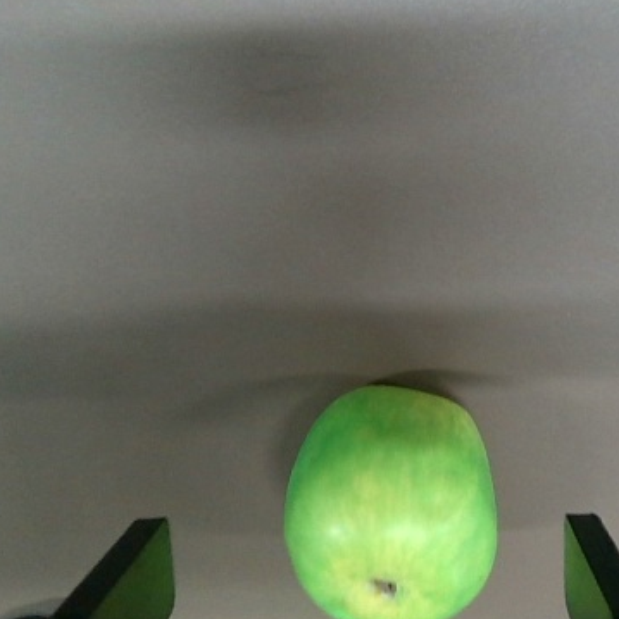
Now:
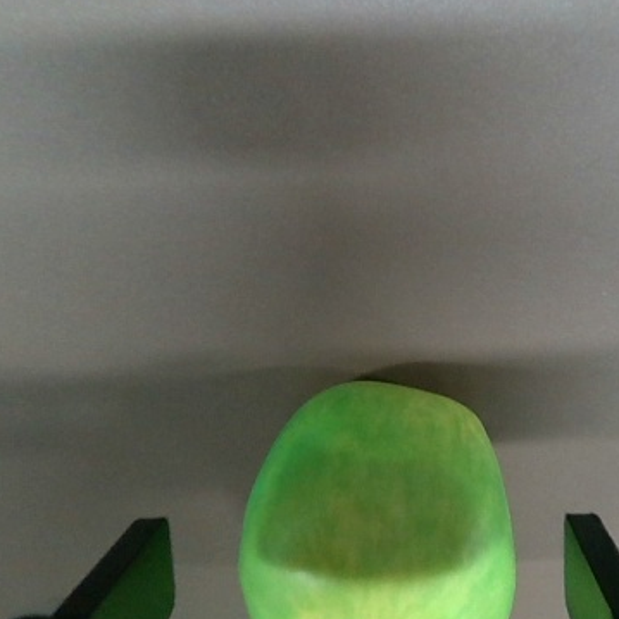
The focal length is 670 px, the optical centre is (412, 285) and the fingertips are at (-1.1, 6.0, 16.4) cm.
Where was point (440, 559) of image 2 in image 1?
[438, 521]
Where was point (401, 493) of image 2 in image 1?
[408, 472]
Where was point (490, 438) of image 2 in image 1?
[479, 427]
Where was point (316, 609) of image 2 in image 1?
[345, 558]
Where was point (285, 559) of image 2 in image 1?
[322, 521]
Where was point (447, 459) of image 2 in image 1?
[443, 447]
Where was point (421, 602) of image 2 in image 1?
[424, 552]
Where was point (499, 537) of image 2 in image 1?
[484, 505]
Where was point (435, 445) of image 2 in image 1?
[434, 436]
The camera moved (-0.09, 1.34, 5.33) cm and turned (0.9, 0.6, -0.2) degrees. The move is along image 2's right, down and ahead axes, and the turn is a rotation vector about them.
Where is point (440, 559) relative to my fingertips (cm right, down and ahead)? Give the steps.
In image 1: (438, 521)
Lens distortion: small
With the camera's turn undone = (438, 521) rotated by (-0.9, -0.6, 0.2) degrees = (430, 533)
Disparity in y = 533 - 559 = -26 px
Pixels from centre = 533 - 285 = 248 px
Depth = (focal length · move down - pixels from centre · move ahead) / disparity = (670 · 1.34 - 248 · 5.33) / (-26) = (897.8 - 1321.84) / (-26) = -424.04 / (-26) = 16.3 cm
Right of the camera = (x - centre x) · depth / focal length = (440 - 412) · 16.3 / 670 = 0.7 cm
Down from the camera = (y - centre y) · depth / focal length = (559 - 285) · 16.3 / 670 = 6.7 cm
Offset = (right, down, depth) - fingertips = (0.7, 6.7, 16.3) - (-1.1, 6.0, 16.4) = (1.8, 0.7, -0.1) cm
Is that point where the fingertips would close? yes
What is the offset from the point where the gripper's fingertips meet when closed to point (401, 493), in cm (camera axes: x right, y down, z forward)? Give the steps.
In image 1: (408, 472)
Lens distortion: small
With the camera's turn undone = (408, 472) rotated by (-0.9, -0.6, 0.2) degrees = (400, 483)
Disparity in y = 483 - 493 = -10 px
Pixels from centre = 483 - 285 = 198 px
Depth = (focal length · move down - pixels from centre · move ahead) / disparity = (670 · 1.34 - 198 · 5.33) / (-10) = (897.8 - 1055.34) / (-10) = -157.54 / (-10) = 15.8 cm
Right of the camera = (x - centre x) · depth / focal length = (401 - 412) · 15.8 / 670 = -0.3 cm
Down from the camera = (y - centre y) · depth / focal length = (493 - 285) · 15.8 / 670 = 4.9 cm
Offset = (right, down, depth) - fingertips = (-0.3, 4.9, 15.8) - (-1.1, 6.0, 16.4) = (0.8, -1.1, -0.6) cm
Is that point where the fingertips would close? yes
